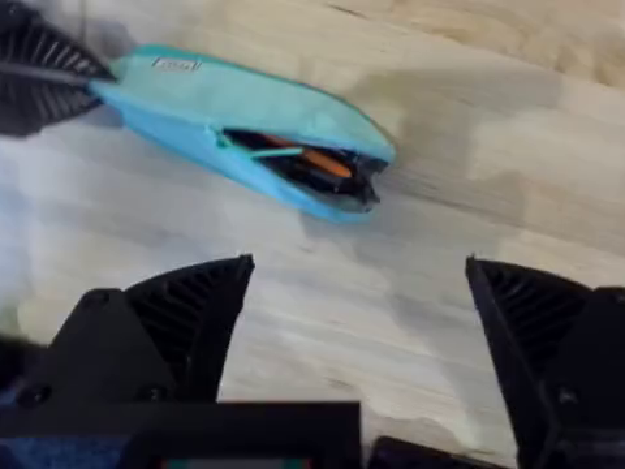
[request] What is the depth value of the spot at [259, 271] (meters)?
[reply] 0.456
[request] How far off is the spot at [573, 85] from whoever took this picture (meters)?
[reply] 0.386
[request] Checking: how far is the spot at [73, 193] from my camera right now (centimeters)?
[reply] 45.6
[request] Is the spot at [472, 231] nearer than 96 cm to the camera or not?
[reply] Yes
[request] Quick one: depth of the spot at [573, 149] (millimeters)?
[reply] 398
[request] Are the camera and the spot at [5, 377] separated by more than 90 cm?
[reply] No
